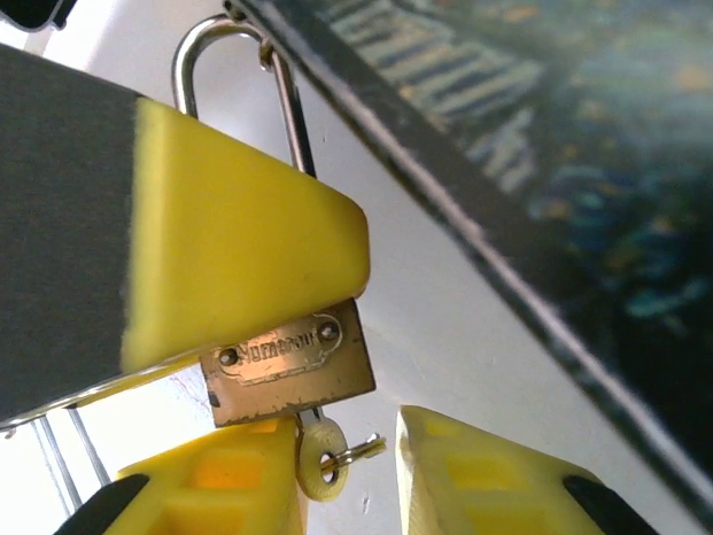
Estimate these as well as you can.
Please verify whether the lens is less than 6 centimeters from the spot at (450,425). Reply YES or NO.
NO
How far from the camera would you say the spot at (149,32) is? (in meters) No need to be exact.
0.26 meters
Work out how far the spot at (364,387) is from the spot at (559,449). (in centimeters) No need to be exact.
6 centimeters
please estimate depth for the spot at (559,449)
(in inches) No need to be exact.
4 inches
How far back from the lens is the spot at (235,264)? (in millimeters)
60 millimeters
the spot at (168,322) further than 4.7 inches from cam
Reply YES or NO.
NO
